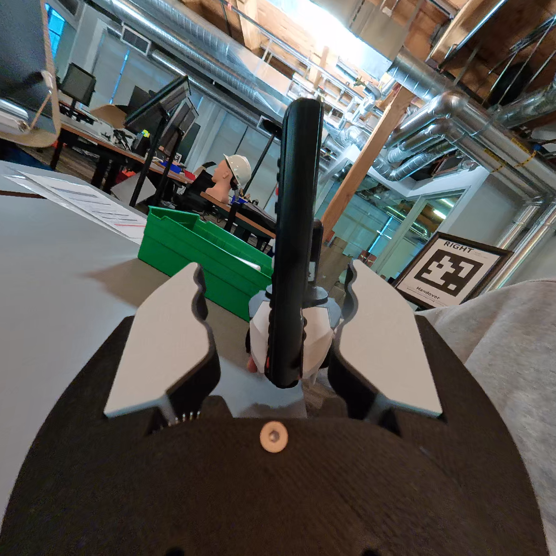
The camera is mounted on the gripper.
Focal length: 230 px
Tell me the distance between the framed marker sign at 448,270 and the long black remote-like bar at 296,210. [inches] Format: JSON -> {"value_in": 36.8}
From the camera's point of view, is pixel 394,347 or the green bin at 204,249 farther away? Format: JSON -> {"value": "green bin at 204,249"}
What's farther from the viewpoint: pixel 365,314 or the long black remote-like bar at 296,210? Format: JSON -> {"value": "long black remote-like bar at 296,210"}
